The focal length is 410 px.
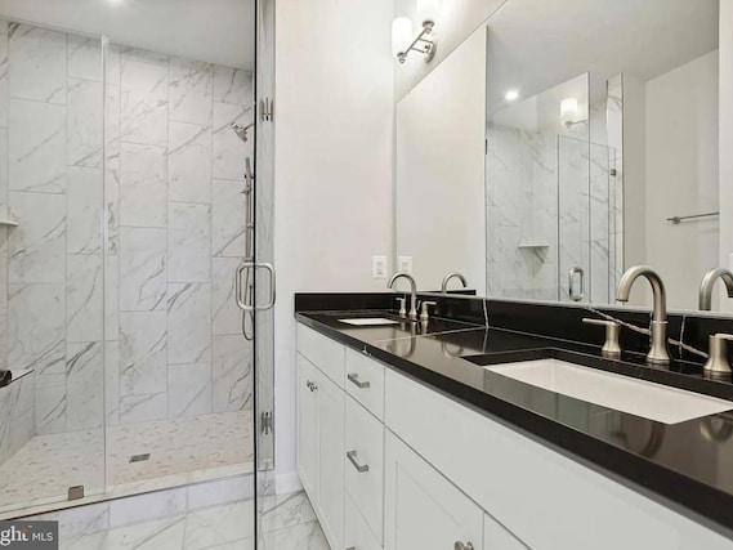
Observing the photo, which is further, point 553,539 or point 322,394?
point 322,394

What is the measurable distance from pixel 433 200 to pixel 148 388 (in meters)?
2.31

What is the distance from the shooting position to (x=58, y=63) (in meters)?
2.39

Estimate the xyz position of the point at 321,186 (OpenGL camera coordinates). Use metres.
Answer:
(-0.24, 0.47, -2.19)

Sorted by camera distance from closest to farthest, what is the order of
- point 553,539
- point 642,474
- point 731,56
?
point 642,474
point 553,539
point 731,56

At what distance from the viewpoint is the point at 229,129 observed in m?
3.07

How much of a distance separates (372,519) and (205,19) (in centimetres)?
276

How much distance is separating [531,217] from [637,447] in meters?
1.14

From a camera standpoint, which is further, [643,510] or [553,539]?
[553,539]

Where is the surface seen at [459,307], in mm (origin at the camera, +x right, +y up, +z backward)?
(420, -145, -1833)

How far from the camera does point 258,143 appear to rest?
1.55m

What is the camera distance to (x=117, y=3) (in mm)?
2382

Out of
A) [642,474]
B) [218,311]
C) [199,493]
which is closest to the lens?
[642,474]

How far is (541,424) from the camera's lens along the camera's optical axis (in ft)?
1.76

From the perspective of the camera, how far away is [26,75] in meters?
2.28

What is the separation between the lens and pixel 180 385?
2951 millimetres

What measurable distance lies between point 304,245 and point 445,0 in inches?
54.5

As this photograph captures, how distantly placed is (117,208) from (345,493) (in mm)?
2417

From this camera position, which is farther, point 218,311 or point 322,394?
point 218,311

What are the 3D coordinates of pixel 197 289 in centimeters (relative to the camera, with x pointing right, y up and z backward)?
(-121, -10, -300)

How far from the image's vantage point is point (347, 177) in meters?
2.25

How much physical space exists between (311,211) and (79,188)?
1428 mm

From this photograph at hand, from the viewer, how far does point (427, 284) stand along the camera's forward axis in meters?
2.12
